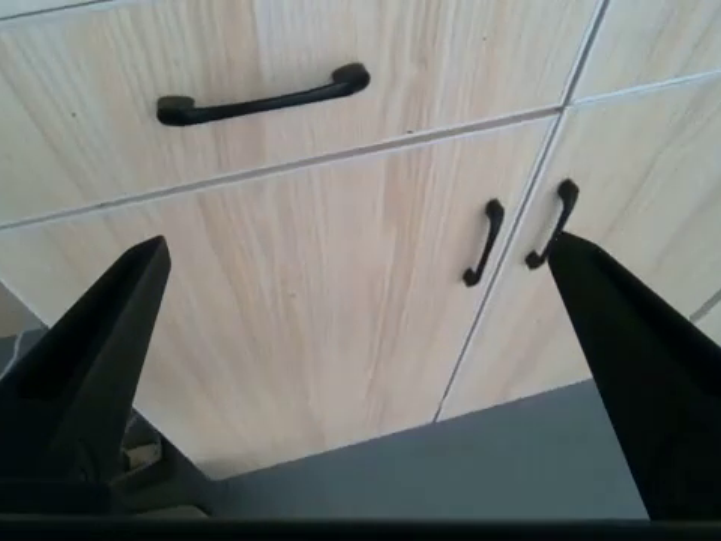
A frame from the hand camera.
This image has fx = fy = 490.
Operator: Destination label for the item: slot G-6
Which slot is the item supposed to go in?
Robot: Slot G-6
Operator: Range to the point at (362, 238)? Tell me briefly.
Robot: 0.497 m from the camera.
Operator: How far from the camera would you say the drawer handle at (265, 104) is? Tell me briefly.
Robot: Somewhere near 0.306 m.
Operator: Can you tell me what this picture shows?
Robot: Two dark gripper fingers are in front of light wood-grain cabinet fronts with black handles, with a grey surface below.
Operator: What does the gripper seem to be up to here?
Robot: It seems to be approaching a cabinet, perhaps to open a door or drawer.
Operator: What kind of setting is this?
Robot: In front of wooden cabinets
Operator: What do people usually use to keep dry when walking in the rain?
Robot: An umbrella or raincoat
